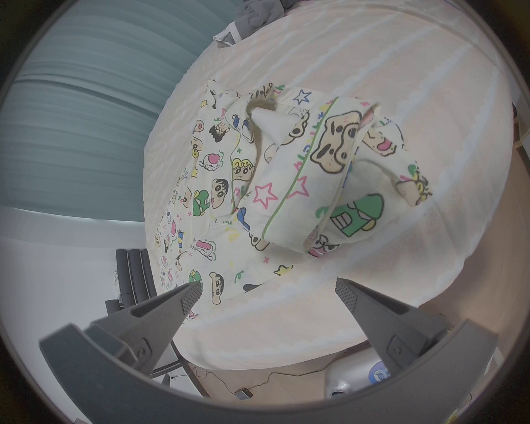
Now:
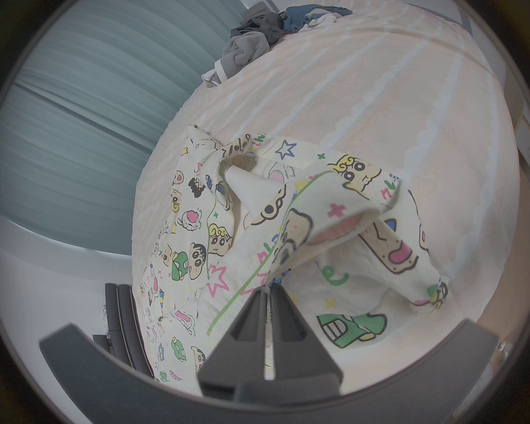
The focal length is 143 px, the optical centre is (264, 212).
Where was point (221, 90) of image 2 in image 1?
[235, 50]
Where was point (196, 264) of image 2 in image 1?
[219, 195]
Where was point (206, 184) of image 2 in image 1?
[232, 124]
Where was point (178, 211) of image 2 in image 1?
[198, 156]
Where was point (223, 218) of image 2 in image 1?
[246, 152]
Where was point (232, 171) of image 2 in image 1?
[258, 110]
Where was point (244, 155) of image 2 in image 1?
[265, 101]
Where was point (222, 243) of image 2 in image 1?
[245, 172]
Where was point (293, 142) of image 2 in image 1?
[309, 91]
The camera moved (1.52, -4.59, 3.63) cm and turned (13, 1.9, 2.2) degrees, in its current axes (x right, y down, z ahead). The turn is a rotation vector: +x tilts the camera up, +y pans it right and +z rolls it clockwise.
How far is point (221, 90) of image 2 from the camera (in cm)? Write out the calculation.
Same point in image 1: (235, 50)
Lens distortion: too large to triangulate
Estimated depth ≈ 34.6 cm
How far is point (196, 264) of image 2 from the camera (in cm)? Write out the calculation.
Same point in image 1: (219, 195)
Lens distortion: too large to triangulate
Estimated depth ≈ 18.1 cm
